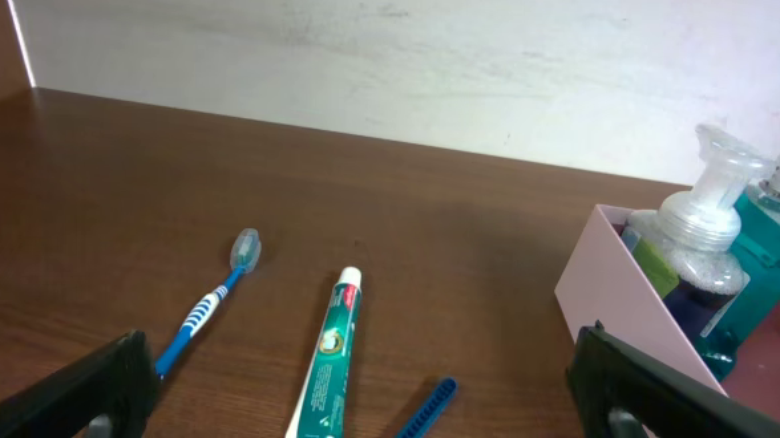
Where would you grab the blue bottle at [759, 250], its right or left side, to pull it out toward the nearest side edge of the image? right
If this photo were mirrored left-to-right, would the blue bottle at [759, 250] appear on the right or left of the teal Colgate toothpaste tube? left
